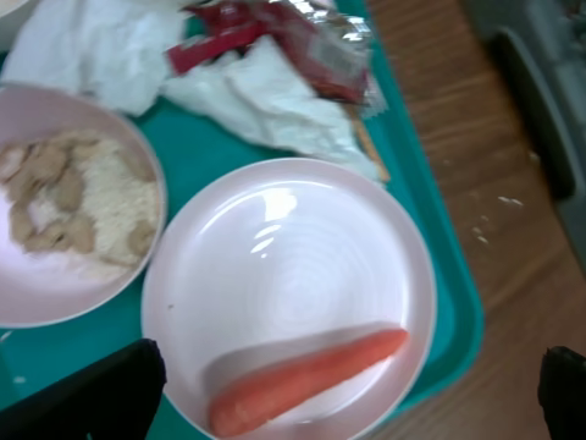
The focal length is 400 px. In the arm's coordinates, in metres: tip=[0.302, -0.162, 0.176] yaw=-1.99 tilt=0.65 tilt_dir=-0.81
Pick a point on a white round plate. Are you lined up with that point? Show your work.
White round plate: pixel (291, 269)
Going straight down, the gripper lands at: (275, 305)
Offset right in the image ≈ 0.010 m
Offset up in the image ≈ 0.024 m
Image right, in the arm's axes = (cos(yaw), sin(yaw)) = (cos(-1.99), sin(-1.99)) = (-0.407, -0.913)
Image up, in the arm's axes = (-sin(yaw), cos(yaw)) = (0.913, -0.407)
Move = offset right × image right + offset up × image up = 0.010 × (-0.407, -0.913) + 0.024 × (0.913, -0.407) = (0.018, -0.019) m
New position = tip + move = (0.302, -0.162) + (0.018, -0.019) = (0.320, -0.181) m
Distance to move = √(0.018² + (-0.019)²) = 0.026 m
Lined up (within 0.02 m)? 0.026 ≥ 0.02, so no
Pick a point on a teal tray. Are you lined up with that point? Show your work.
Teal tray: pixel (11, 367)
Going straight down, the gripper lands at: (275, 305)
Offset right in the image ≈ -0.146 m
Offset up in the image ≈ -0.033 m
Image right, in the arm's axes = (cos(yaw), sin(yaw)) = (cos(-1.99), sin(-1.99)) = (-0.407, -0.913)
Image up, in the arm's axes = (-sin(yaw), cos(yaw)) = (0.913, -0.407)
Move = offset right × image right + offset up × image up = -0.146 × (-0.407, -0.913) + (-0.033) × (0.913, -0.407) = (0.029, 0.147) m
New position = tip + move = (0.302, -0.162) + (0.029, 0.147) = (0.331, -0.015) m
Distance to move = √(0.029² + 0.147²) = 0.150 m
Lined up (within 0.02 m)? 0.150 ≥ 0.02, so no
